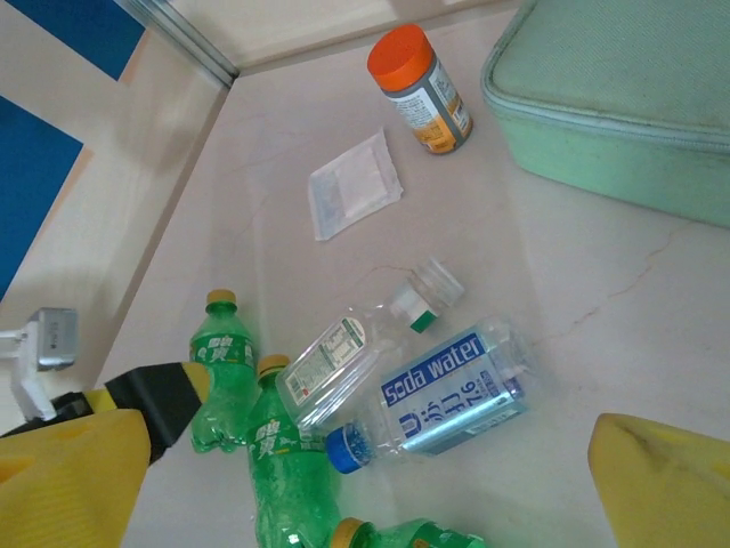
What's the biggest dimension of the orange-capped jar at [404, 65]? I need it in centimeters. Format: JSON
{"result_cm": 11.4}

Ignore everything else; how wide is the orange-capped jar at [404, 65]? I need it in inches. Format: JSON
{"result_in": 1.9}

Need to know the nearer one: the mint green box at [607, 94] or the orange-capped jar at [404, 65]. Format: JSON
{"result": "mint green box"}

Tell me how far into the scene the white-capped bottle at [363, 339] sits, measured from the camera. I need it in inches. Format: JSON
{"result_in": 12.8}

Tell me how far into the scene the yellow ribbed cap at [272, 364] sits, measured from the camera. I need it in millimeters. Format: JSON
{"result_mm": 391}

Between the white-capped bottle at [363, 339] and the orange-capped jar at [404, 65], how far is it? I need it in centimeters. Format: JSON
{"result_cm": 20.9}

